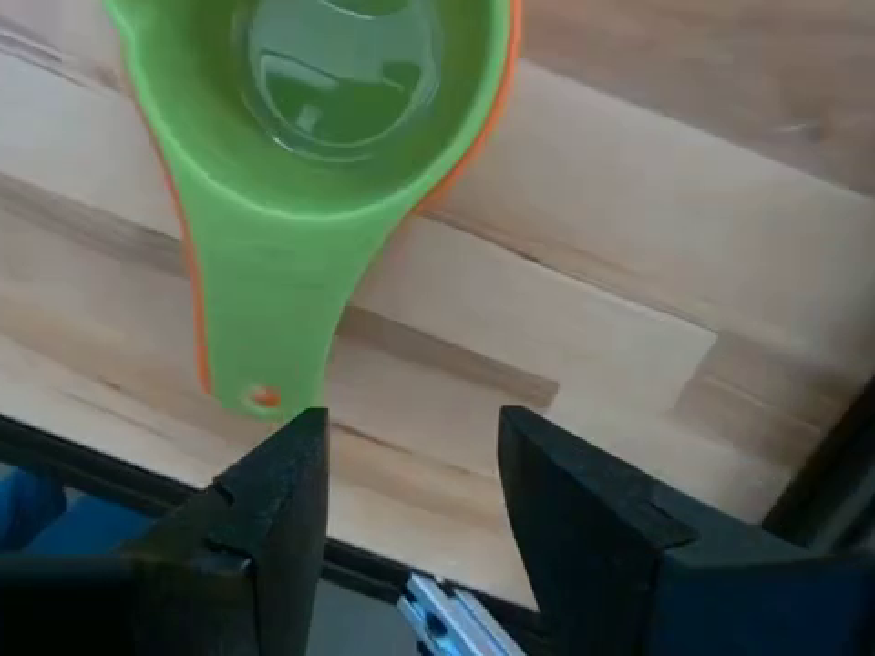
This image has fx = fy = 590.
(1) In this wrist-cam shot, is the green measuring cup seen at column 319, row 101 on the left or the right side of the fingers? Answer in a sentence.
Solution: To reach the green measuring cup seen at column 319, row 101, the hand has to go left.
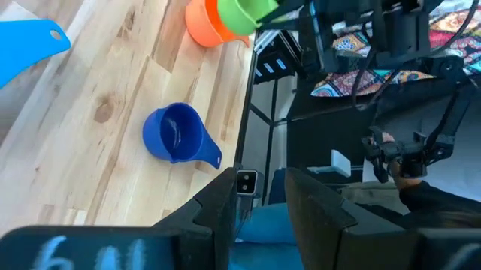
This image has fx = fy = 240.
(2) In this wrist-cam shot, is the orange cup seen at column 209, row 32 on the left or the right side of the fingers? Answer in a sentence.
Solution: To reach the orange cup seen at column 209, row 32, the hand has to go left.
